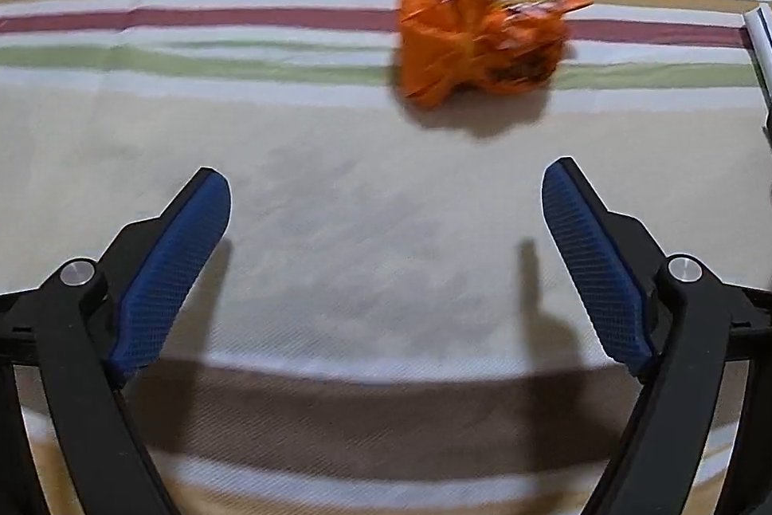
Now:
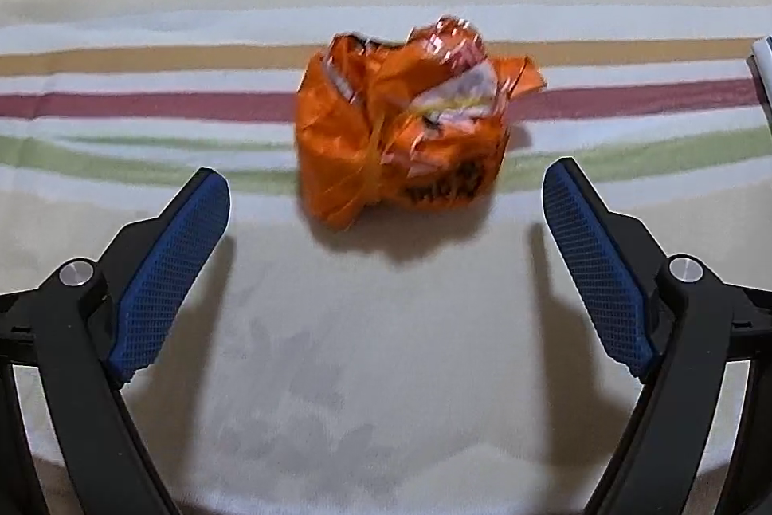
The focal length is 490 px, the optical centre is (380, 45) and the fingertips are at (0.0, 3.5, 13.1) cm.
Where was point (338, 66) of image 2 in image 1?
out of view
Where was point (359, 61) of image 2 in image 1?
out of view
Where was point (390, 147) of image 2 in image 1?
[482, 29]
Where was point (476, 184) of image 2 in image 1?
[540, 73]
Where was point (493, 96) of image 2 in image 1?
out of view
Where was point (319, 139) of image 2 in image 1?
[420, 26]
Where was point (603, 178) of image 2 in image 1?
[633, 86]
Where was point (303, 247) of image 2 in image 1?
[397, 128]
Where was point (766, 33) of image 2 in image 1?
out of view
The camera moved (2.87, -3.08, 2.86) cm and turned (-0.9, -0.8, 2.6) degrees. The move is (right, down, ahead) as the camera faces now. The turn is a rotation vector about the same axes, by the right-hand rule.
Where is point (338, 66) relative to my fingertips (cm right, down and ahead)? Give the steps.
Match in image 1: out of view, so can't triangulate
Depth by eye ≈ 12.2 cm
Right of the camera = (x - centre x) · depth / focal length = (338 - 380) · 12.2 / 490 = -1.0 cm
Down from the camera = (y - centre y) · depth / focal length = (66 - 45) · 12.2 / 490 = 0.5 cm
From the fingertips = (right, down, depth) - fingertips = (-1.0, 0.5, 12.2) - (0.0, 3.5, 13.1) = (-1.0, -3.0, -0.9) cm
Is that point where the fingertips would close? no
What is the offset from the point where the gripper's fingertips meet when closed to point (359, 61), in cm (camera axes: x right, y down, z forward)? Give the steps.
Match in image 1: out of view, so can't triangulate
Depth by eye ≈ 12.0 cm
Right of the camera = (x - centre x) · depth / focal length = (359 - 380) · 12.0 / 490 = -0.5 cm
Down from the camera = (y - centre y) · depth / focal length = (61 - 45) · 12.0 / 490 = 0.4 cm
From the fingertips = (right, down, depth) - fingertips = (-0.5, 0.4, 12.0) - (0.0, 3.5, 13.1) = (-0.5, -3.1, -1.1) cm
Is that point where the fingertips would close? no
